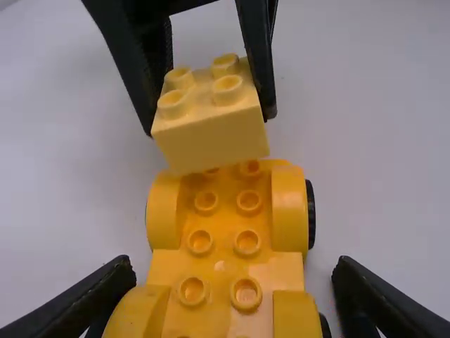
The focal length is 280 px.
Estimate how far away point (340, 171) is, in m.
0.134
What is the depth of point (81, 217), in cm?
13.3
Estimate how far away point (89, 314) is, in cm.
6.2
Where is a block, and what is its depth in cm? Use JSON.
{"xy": [210, 137], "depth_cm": 8.2}
